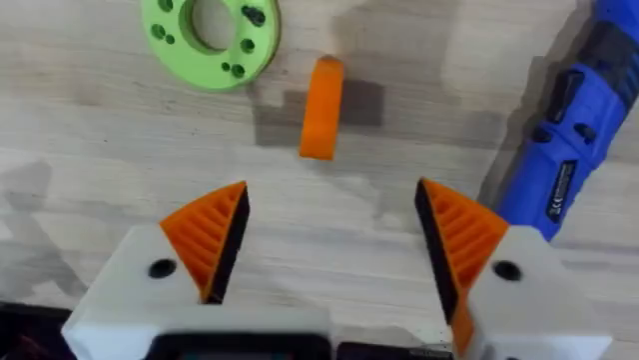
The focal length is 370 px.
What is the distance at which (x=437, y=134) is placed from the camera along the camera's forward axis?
0.290m

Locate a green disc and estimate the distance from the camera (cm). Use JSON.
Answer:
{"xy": [209, 36], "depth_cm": 26.3}

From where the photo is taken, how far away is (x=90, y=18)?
0.859ft

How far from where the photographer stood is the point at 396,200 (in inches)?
12.60

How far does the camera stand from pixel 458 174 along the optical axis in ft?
1.000

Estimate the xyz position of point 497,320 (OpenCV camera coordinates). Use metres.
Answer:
(0.042, 0.036, 0.089)

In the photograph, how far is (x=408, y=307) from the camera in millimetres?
379

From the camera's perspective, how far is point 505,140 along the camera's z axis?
289mm

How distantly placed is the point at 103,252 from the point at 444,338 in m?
0.368

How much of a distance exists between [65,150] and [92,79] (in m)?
0.075

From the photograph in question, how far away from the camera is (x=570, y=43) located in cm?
25.3

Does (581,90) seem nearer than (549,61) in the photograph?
Yes

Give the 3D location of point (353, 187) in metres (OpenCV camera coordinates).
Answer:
(0.026, 0.011, 0.316)

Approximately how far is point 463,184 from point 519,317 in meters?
0.232

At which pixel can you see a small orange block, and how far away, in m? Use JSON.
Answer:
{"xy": [321, 108], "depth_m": 0.214}

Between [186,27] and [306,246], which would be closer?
[186,27]

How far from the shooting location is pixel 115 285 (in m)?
0.141

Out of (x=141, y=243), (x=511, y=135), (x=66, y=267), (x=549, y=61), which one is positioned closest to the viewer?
(x=141, y=243)

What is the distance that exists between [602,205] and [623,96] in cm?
12.0
